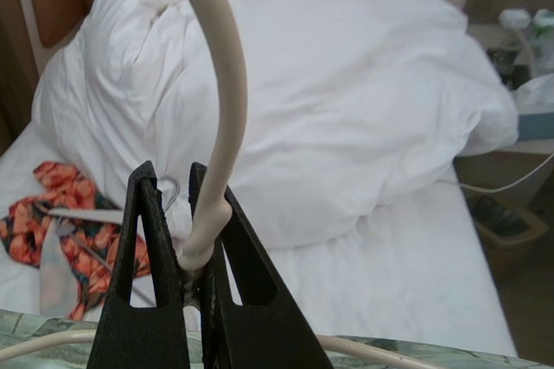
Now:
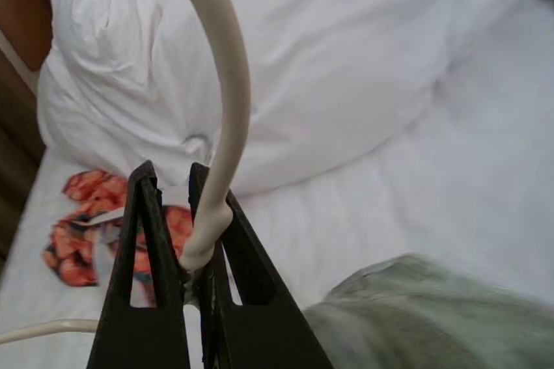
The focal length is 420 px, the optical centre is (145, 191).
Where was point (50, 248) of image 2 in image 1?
[6, 220]
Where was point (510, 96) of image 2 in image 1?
[406, 247]
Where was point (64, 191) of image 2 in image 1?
[35, 172]
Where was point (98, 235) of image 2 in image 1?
[53, 225]
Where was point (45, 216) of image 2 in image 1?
[9, 186]
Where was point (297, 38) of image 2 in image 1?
[278, 141]
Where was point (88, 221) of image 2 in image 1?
[49, 209]
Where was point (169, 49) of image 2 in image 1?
[178, 103]
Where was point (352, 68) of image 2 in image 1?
[308, 181]
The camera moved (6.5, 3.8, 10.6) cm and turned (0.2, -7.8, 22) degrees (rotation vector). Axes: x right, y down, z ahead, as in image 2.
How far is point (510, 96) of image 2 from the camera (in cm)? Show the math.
In image 1: (406, 247)
Lens distortion: too large to triangulate
Depth ≈ 64.8 cm
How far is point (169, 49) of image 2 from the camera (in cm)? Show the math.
In image 1: (178, 103)
Lens distortion: small
With the camera's turn undone = (178, 103) rotated by (-0.2, 7.8, -22) degrees = (199, 86)
Shift in y = 86 − 49 = 37 px
Pixels from centre = 86 − 191 = -105 px
Depth = (focal length × move down − pixels from centre × move ahead) ÷ shift = (420 × 3.8 − (-105) × 10.6) ÷ 37 = (1596 − (-1113)) ÷ 37 = 2709 ÷ 37 = 73.2 cm
